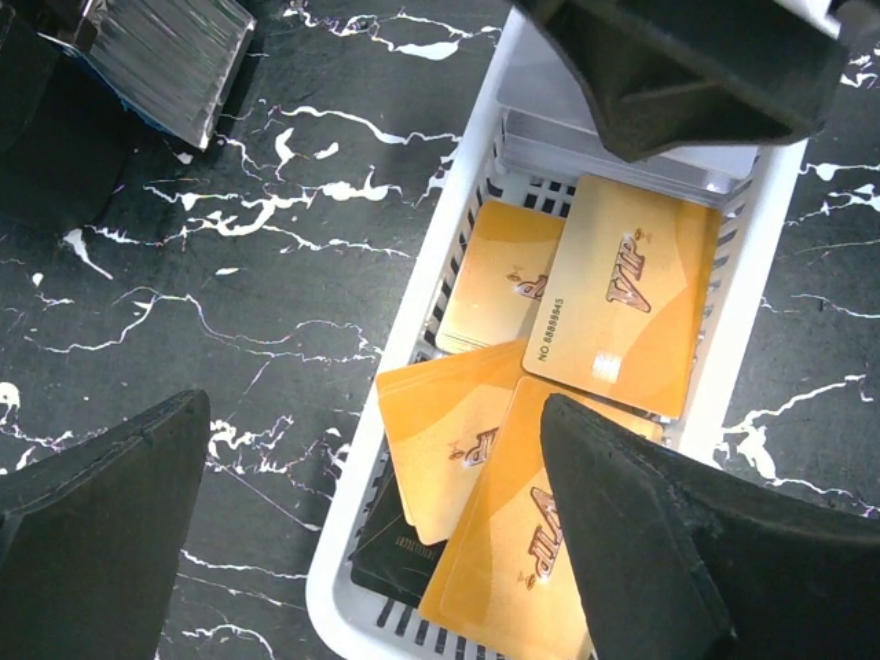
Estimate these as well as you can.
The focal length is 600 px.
What is the current distance between the fingertips and the white slotted basket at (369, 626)?
Answer:
Roughly 0.10 m
